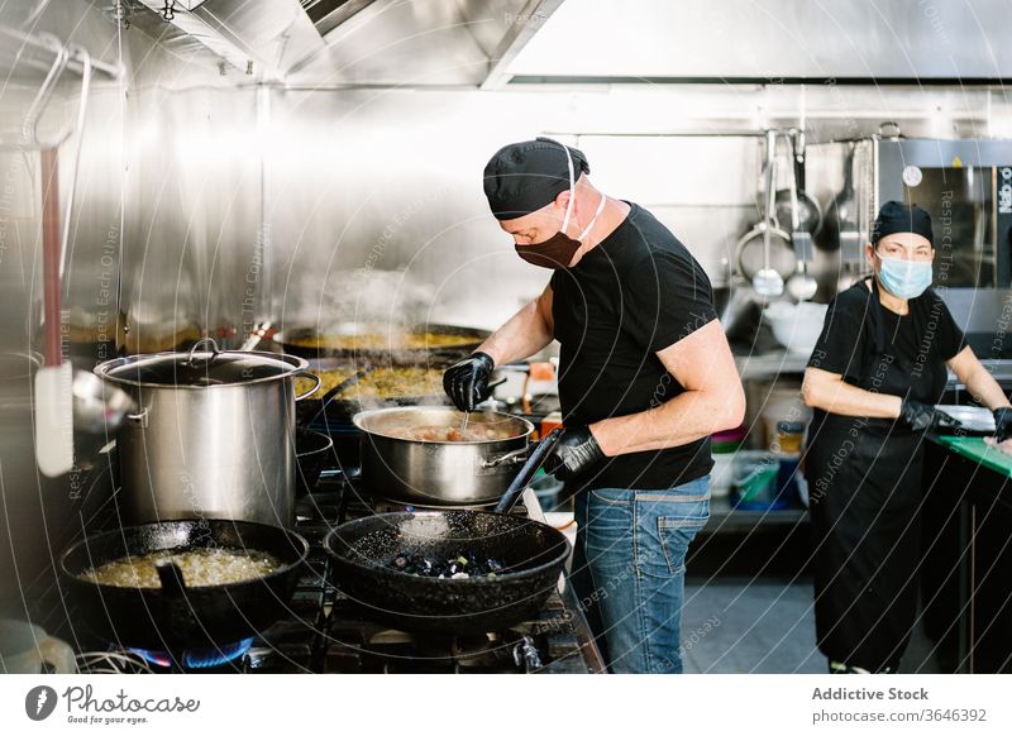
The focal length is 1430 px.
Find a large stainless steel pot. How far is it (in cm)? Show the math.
Pixel: (209, 435)
Edge pixels: (123, 425), (292, 443)
Apparent size = sqrt((292 - 123)^2 + (443 - 425)^2) = 170 px
Real size: about 27.7 cm
Distance = focal length * real size / apparent size = 1430 * 27.7 / 170 = 233.0 cm
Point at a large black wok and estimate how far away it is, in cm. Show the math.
Pixel: (173, 598)
Edge pixels: (70, 593), (295, 578)
Apparent size = sqrt((295 - 70)^2 + (593 - 578)^2) = 225 px
Real size: about 31.9 cm
Distance = focal length * real size / apparent size = 1430 * 31.9 / 225 = 202.7 cm
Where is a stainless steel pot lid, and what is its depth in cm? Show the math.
Pixel: (199, 367)
Edge pixels: (95, 372), (308, 364)
Apparent size = sqrt((308 - 95)^2 + (372 - 364)^2) = 213 px
Real size: about 35.3 cm
Distance = focal length * real size / apparent size = 1430 * 35.3 / 213 = 237.0 cm
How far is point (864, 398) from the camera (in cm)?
350.8
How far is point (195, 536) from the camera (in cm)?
226.4
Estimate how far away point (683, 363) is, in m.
2.65
